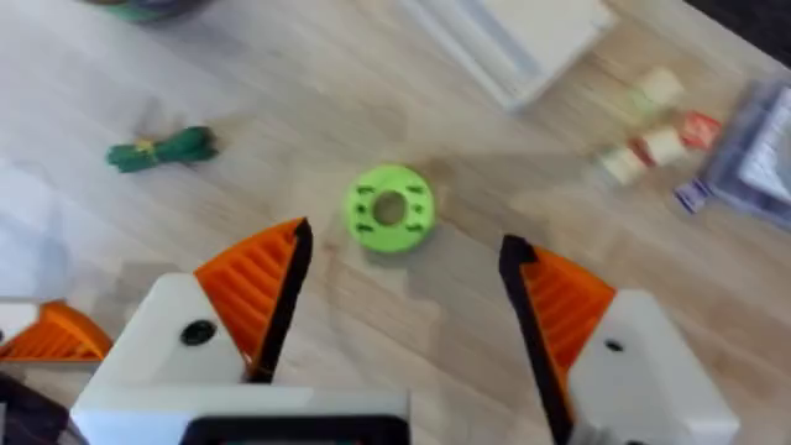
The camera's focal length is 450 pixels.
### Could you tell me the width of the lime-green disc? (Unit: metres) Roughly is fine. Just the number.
0.09

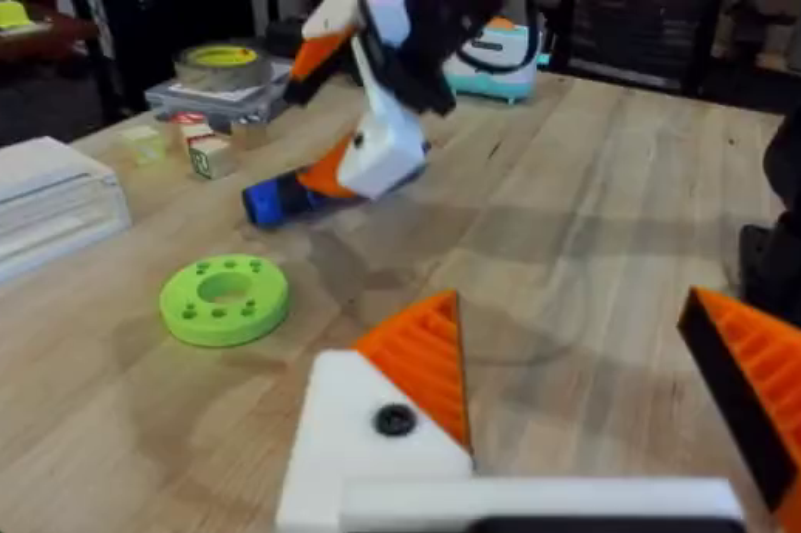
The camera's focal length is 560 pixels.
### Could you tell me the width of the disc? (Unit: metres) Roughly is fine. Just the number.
0.09

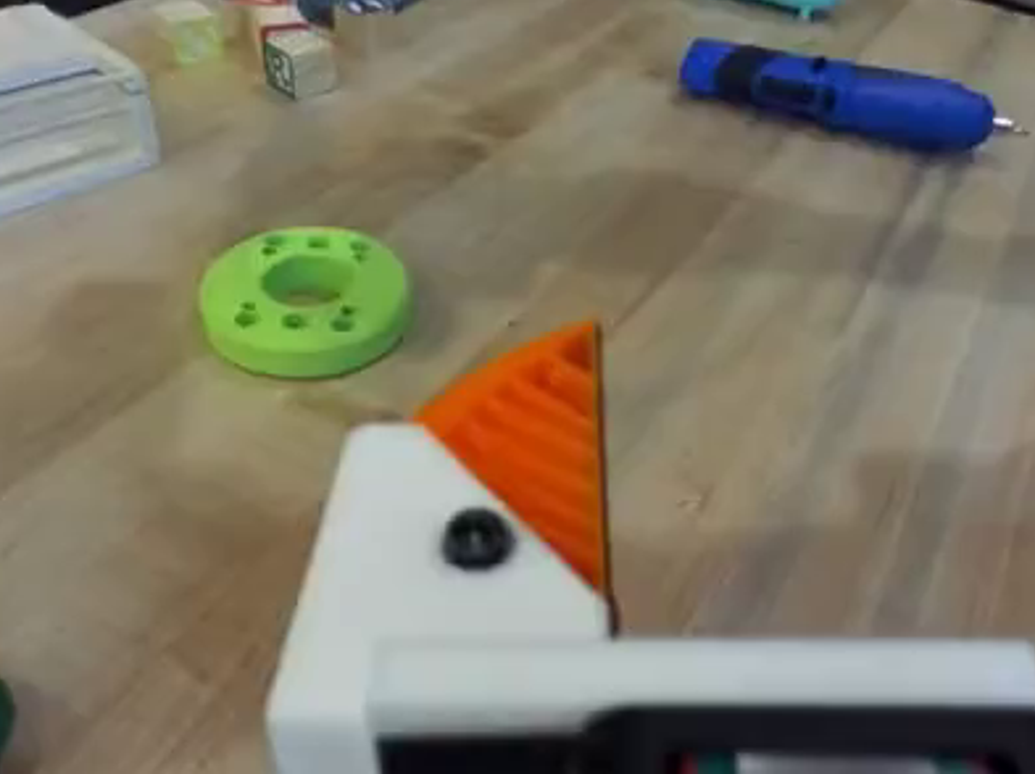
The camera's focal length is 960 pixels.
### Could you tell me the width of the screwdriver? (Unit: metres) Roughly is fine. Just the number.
0.05

